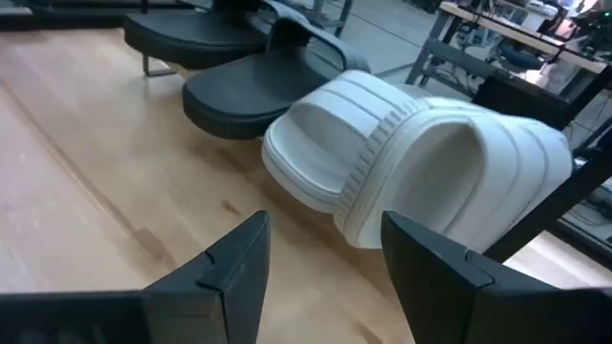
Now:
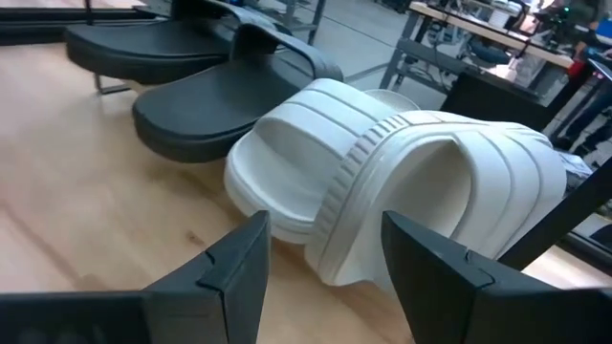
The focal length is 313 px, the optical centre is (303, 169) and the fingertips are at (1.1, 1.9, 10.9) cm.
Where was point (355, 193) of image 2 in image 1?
[376, 169]
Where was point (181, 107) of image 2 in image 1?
[224, 89]
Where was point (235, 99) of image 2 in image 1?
[271, 86]
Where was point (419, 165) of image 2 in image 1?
[434, 146]
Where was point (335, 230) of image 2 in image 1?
[355, 203]
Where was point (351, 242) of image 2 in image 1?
[367, 216]
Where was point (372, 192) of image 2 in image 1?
[390, 168]
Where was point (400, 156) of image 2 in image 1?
[417, 134]
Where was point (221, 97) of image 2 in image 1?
[258, 83]
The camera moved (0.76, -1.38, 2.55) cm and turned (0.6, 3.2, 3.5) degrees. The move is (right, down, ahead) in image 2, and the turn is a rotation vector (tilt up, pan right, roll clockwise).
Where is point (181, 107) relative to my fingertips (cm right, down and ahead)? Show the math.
Same point in image 1: (224, 89)
Lens distortion: small
Without the rotation = (224, 89) rotated by (-0.6, -3.2, -3.5) degrees = (201, 97)
Shift in x = 201 − 181 = 20 px
Pixels from centre = 201 − 303 = -102 px
Depth = (focal length × move right − pixels from centre × move ahead) / shift = (313 × 0.76 − (-102) × 2.55) / 20 = (237.88 − (-260.1)) / 20 = 497.98 / 20 = 24.9 cm
Right of the camera = (x − centre x) × depth / focal length = (181 − 303) × 24.9 / 313 = -9.7 cm
Down from the camera = (y − centre y) × depth / focal length = (107 − 169) × 24.9 / 313 = -4.9 cm
Offset = (right, down, depth) − fingertips = (-9.7, -4.9, 24.9) − (1.1, 1.9, 10.9) = (-10.8, -6.8, 14.0) cm
Would the fingertips close on that exact spot? no
